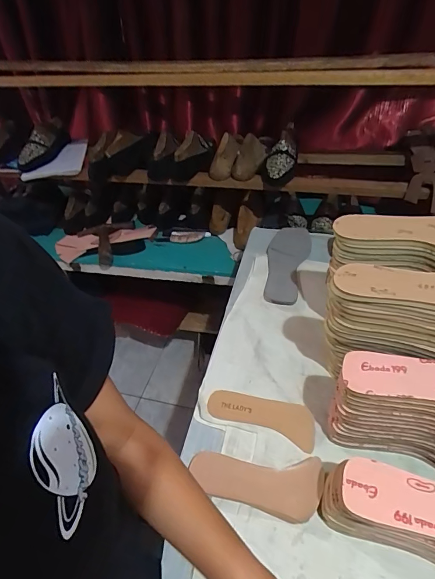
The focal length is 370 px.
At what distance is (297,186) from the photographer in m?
0.93

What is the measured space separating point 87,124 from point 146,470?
1.04 m

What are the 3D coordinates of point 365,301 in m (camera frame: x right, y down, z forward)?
(0.169, 0.014, 0.427)

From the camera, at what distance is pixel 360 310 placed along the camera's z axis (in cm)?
44.0

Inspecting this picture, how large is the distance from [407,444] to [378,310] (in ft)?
0.59

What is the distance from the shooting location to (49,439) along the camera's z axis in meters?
0.19

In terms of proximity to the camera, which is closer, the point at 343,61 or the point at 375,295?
the point at 375,295

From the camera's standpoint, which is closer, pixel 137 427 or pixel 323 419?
pixel 137 427

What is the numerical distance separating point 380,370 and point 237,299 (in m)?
0.33

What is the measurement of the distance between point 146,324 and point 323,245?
0.73 m

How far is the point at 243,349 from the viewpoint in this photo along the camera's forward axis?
0.62m

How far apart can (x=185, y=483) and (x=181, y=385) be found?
112.2 cm

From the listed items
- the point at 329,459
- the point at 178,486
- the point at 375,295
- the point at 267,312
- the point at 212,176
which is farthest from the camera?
the point at 212,176

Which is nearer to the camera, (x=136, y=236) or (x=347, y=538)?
(x=347, y=538)

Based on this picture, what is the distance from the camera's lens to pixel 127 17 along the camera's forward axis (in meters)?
1.02

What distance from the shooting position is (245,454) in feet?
1.64

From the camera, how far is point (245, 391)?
572mm

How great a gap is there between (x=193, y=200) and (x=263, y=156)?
0.28 m

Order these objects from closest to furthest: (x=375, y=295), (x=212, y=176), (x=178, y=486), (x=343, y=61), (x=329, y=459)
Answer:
(x=178, y=486) < (x=375, y=295) < (x=329, y=459) < (x=343, y=61) < (x=212, y=176)

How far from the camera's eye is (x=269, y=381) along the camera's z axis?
579mm

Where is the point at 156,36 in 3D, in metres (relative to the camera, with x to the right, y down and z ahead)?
(-0.173, -0.719, 1.062)

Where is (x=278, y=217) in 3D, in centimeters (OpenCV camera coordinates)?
(18.0, -21.2, 110.4)

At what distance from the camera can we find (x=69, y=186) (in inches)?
50.44
